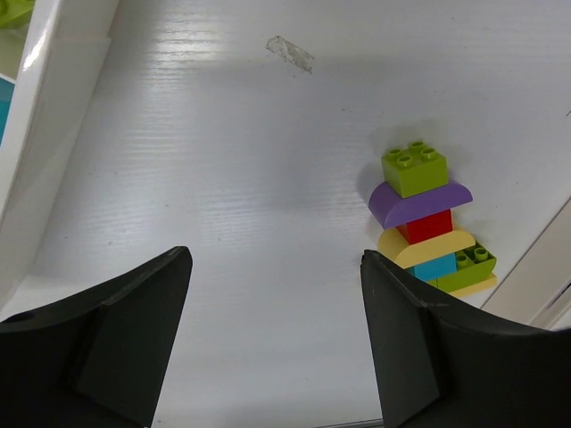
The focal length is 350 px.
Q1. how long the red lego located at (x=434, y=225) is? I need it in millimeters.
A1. 35

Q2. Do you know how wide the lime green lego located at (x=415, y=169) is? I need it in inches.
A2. 1.6

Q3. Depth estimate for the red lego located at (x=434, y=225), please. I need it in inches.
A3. 9.5

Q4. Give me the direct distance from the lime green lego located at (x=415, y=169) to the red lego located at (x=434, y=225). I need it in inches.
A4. 1.8

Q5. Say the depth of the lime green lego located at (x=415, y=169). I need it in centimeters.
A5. 22.0

